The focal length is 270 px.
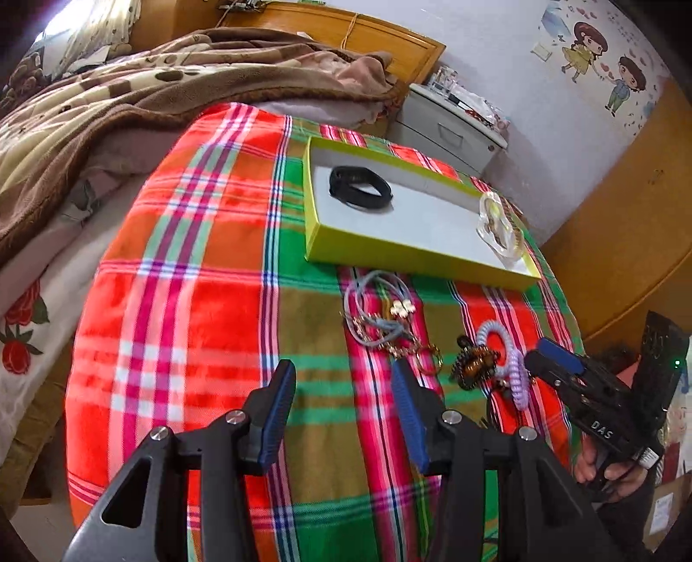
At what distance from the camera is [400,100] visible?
29.58 inches

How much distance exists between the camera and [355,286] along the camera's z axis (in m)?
0.187

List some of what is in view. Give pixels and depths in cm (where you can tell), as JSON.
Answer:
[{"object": "plaid cloth", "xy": [195, 268], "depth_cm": 14.8}, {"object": "wooden wardrobe", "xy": [627, 216]}, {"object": "yellow-green box", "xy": [415, 255], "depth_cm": 19.1}, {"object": "black band", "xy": [360, 189]}, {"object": "brown blanket", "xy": [130, 100]}]

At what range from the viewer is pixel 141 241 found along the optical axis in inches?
5.60

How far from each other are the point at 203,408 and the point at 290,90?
574mm

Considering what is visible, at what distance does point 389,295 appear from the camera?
0.193 metres

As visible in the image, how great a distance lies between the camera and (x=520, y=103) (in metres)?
0.816

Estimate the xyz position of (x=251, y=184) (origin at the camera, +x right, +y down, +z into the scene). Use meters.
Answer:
(-0.079, -0.099, 0.210)

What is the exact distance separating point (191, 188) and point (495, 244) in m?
0.343

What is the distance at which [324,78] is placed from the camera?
1.643 ft

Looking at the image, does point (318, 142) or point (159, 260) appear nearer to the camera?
point (159, 260)

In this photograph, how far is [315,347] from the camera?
0.153 m

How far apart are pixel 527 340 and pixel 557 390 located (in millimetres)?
96

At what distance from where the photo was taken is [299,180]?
9.26 inches

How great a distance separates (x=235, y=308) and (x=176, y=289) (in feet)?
0.130

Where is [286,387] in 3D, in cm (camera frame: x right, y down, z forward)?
(-2.3, 3.7, 10.3)

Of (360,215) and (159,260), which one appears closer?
(159,260)

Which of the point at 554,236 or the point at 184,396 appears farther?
the point at 554,236
